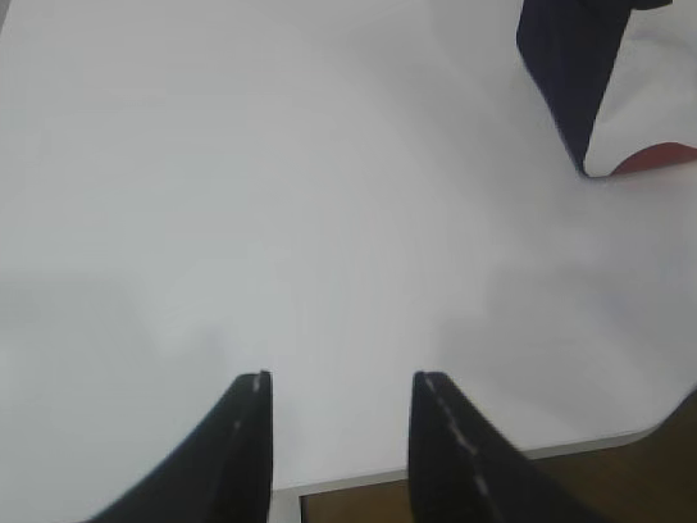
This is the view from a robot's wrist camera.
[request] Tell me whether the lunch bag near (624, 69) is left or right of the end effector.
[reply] Right
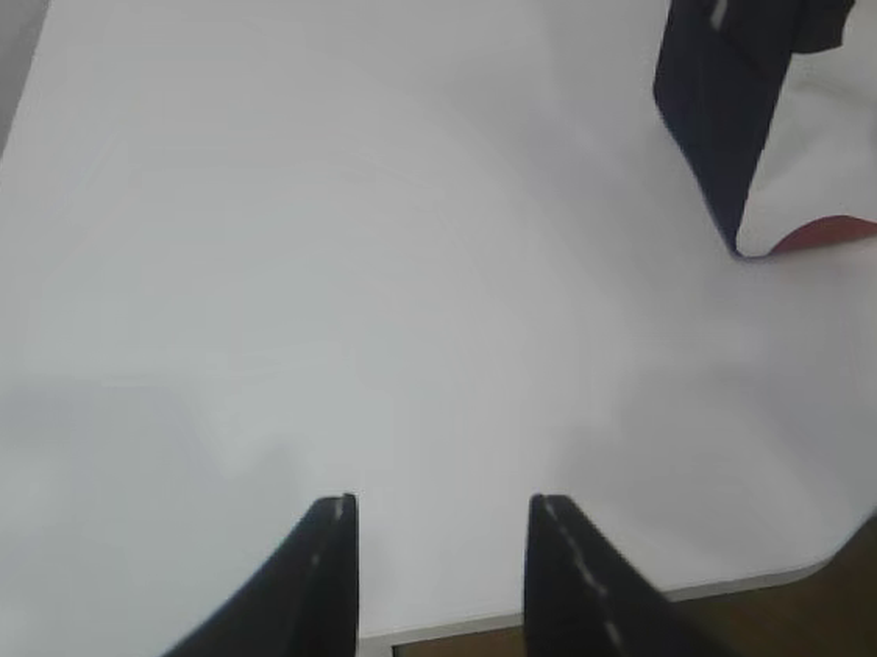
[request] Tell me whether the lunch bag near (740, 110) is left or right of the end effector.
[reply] Right
